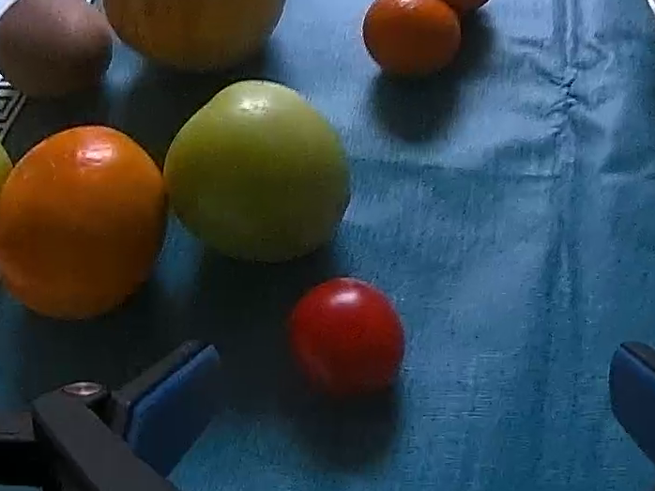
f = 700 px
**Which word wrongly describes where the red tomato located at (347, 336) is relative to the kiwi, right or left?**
left

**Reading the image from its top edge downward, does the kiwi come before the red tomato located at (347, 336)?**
yes

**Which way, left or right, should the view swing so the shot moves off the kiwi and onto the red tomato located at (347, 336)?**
right

